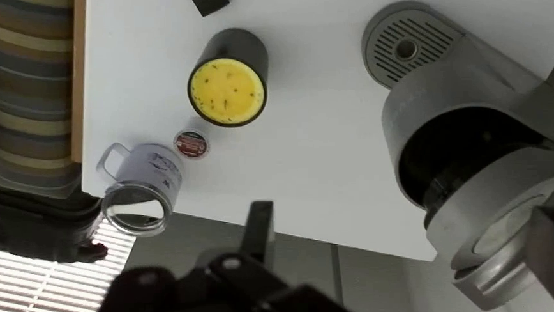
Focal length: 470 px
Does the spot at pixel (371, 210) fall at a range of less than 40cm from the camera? Nope
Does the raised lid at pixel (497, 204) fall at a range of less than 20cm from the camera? Nope
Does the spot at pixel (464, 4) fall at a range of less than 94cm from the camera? Yep
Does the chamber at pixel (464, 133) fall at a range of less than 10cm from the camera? Nope
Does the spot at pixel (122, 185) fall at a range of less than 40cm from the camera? Nope
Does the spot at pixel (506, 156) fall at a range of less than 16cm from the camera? Nope
